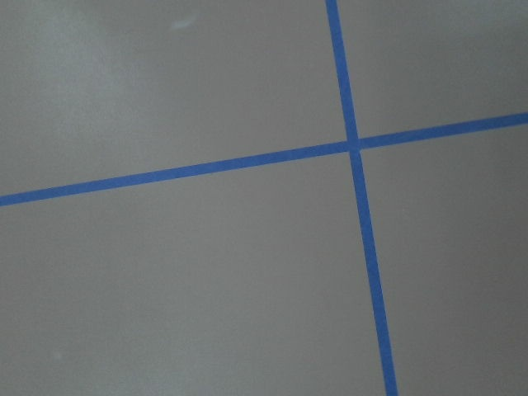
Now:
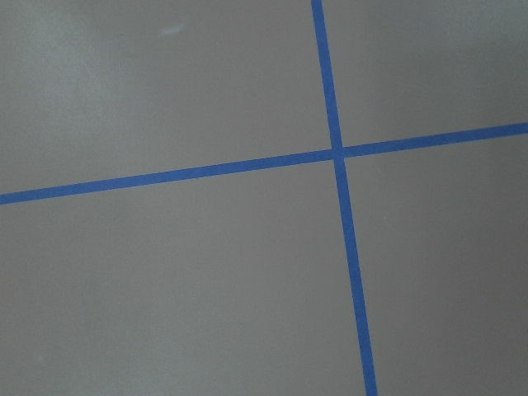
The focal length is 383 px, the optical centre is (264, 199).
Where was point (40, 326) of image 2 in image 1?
[58, 323]
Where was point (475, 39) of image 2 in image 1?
[494, 24]
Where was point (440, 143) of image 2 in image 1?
[460, 133]
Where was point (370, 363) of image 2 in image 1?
[390, 358]
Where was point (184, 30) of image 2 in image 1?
[195, 24]
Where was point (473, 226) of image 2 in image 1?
[495, 218]
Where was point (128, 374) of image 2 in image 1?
[145, 371]
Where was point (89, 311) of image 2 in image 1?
[106, 308]
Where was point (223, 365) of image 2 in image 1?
[241, 360]
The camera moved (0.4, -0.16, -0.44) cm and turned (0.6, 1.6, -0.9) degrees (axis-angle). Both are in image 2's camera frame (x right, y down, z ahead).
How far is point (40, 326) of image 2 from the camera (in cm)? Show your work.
Same point in image 1: (58, 323)
Lens distortion: small
Without the rotation = (58, 323) rotated by (-0.6, -1.6, 0.9) degrees = (41, 326)
Disparity in x = 41 - 40 = 1 px, too small to triangulate
Estimated depth ~ 36.5 cm
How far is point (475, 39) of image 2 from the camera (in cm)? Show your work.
Same point in image 1: (494, 24)
Lens distortion: small
Without the rotation = (494, 24) rotated by (-0.6, -1.6, 0.9) degrees = (481, 35)
Disparity in x = 481 - 475 = 6 px, too small to triangulate
Estimated depth ~ 34.9 cm
